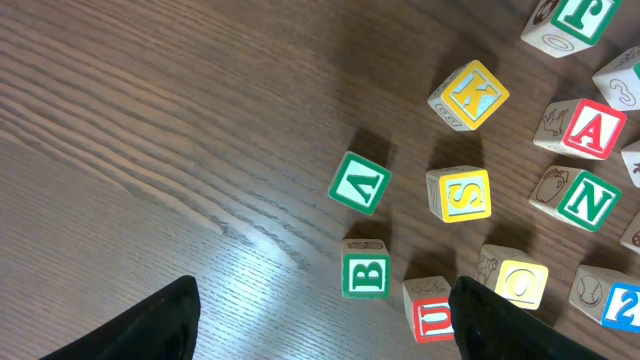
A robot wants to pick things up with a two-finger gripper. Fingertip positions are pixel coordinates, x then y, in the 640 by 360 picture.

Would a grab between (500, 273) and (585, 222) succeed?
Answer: No

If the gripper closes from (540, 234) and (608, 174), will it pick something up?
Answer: Yes

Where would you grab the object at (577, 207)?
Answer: [[516, 215], [607, 167]]

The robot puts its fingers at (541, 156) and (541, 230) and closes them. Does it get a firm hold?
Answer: No

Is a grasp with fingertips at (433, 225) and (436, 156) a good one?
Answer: Yes

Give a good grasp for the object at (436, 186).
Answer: [[412, 195], [491, 184]]

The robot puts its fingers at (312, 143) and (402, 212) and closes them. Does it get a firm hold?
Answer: Yes

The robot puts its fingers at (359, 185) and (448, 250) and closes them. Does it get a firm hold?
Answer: No

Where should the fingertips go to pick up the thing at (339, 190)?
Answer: [[321, 162], [392, 195]]

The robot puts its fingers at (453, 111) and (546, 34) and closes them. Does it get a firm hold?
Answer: No

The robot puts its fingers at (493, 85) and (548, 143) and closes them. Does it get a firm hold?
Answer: No

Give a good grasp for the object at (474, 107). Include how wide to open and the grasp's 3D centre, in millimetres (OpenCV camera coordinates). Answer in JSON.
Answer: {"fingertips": [[430, 69], [487, 127]], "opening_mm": 54, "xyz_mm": [90, -54, 212]}

